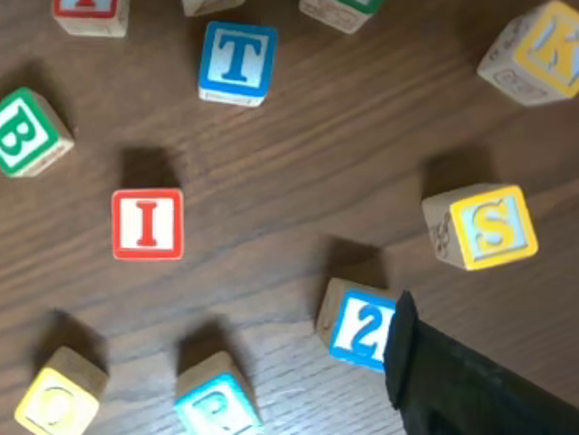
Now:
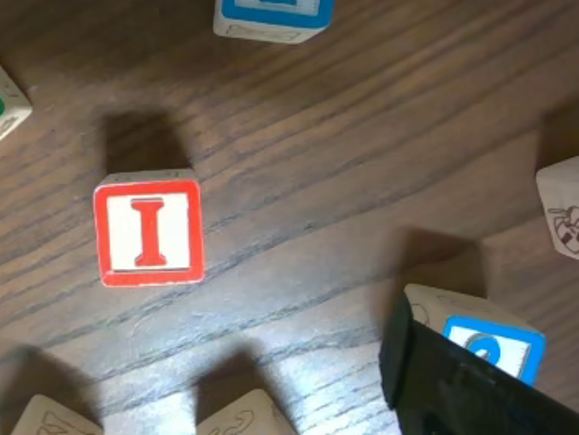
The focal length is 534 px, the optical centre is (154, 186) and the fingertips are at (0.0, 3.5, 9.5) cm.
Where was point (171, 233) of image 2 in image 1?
[162, 226]
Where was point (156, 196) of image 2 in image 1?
[153, 199]
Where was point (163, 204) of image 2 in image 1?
[157, 205]
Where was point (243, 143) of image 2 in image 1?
[216, 172]
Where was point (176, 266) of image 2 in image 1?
[163, 248]
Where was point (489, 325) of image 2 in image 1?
[374, 298]
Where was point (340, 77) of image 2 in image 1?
[283, 130]
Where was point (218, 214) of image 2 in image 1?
[197, 221]
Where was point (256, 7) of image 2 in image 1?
[221, 82]
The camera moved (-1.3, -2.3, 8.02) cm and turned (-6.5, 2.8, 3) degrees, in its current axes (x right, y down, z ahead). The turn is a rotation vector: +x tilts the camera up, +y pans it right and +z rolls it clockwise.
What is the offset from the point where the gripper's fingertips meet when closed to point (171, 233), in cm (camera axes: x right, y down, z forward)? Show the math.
In image 1: (162, 226)
Lens distortion: small
With the camera's turn undone = (162, 226) rotated by (6.5, -2.8, -3) degrees = (136, 166)
Shift in y = 166 - 233 = -67 px
Pixels from centre = 166 - 186 = -20 px
Depth = (focal length * move down - pixels from centre * move ahead) / shift = (534 * (-2.3) - (-20) * 8.02) / (-67) = (-1228.2 - (-160.4)) / (-67) = -1067.8 / (-67) = 15.9 cm
Right of the camera = (x - centre x) * depth / focal length = (171 - 154) * 15.9 / 534 = 0.5 cm
Down from the camera = (y - centre y) * depth / focal length = (233 - 186) * 15.9 / 534 = 1.4 cm
Offset = (right, down, depth) - fingertips = (0.5, 1.4, 15.9) - (0.0, 3.5, 9.5) = (0.5, -2.1, 6.4) cm
Between the fingers? no
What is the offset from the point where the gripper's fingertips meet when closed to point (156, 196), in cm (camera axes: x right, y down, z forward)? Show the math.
In image 1: (153, 199)
Lens distortion: small
With the camera's turn undone = (153, 199) rotated by (6.5, -2.8, -3) degrees = (126, 139)
Shift in y = 139 - 196 = -57 px
Pixels from centre = 139 - 186 = -47 px
Depth = (focal length * move down - pixels from centre * move ahead) / shift = (534 * (-2.3) - (-47) * 8.02) / (-57) = (-1228.2 - (-376.94)) / (-57) = -851.26 / (-57) = 14.9 cm
Right of the camera = (x - centre x) * depth / focal length = (156 - 154) * 14.9 / 534 = 0.1 cm
Down from the camera = (y - centre y) * depth / focal length = (196 - 186) * 14.9 / 534 = 0.3 cm
Offset = (right, down, depth) - fingertips = (0.1, 0.3, 14.9) - (0.0, 3.5, 9.5) = (0.1, -3.2, 5.4) cm
Between the fingers? no
